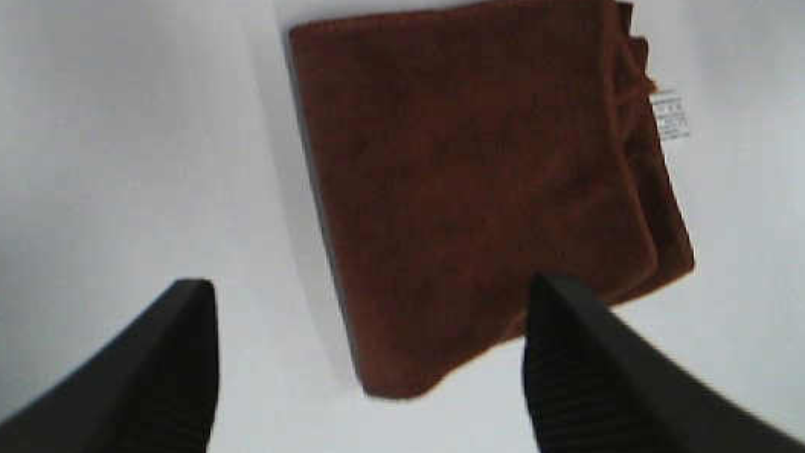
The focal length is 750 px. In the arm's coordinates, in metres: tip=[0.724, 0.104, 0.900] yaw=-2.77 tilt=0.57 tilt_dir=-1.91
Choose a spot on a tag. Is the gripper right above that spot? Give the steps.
Tag: pixel (668, 109)
Spot straight below the gripper: (178, 240)
Offset right in the image ≈ 0.230 m
Offset up in the image ≈ 0.059 m
Image right, in the arm's axes = (cos(yaw), sin(yaw)) = (cos(-2.77), sin(-2.77)) = (-0.932, -0.363)
Image up, in the arm's axes = (-sin(yaw), cos(yaw)) = (0.363, -0.932)
Move = offset right · image right + offset up · image up = 0.230 · (-0.932, -0.363) + 0.059 · (0.363, -0.932) = (-0.193, -0.138) m
Goal = tip + move = (0.724, 0.104) + (-0.193, -0.138) = (0.531, -0.034) m
Length of the move = √((-0.193)² + (-0.138)²) = 0.237 m
Lined up (within 0.02 m)? 0.237 ≥ 0.02, so no
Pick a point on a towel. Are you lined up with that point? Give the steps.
Towel: pixel (482, 139)
Spot straight below the gripper: (178, 240)
Offset right in the image ≈ 0.119 m
Offset up in the image ≈ 0.041 m
Image right, in the arm's axes = (cos(yaw), sin(yaw)) = (cos(-2.77), sin(-2.77)) = (-0.932, -0.363)
Image up, in the arm's axes = (-sin(yaw), cos(yaw)) = (0.363, -0.932)
Move = offset right · image right + offset up · image up = 0.119 · (-0.932, -0.363) + 0.041 · (0.363, -0.932) = (-0.096, -0.081) m
Goal = tip + move = (0.724, 0.104) + (-0.096, -0.081) = (0.628, 0.023) m
Length of the move = √((-0.096)² + (-0.081)²) = 0.126 m
Lined up (within 0.02 m)? 0.126 ≥ 0.02, so no
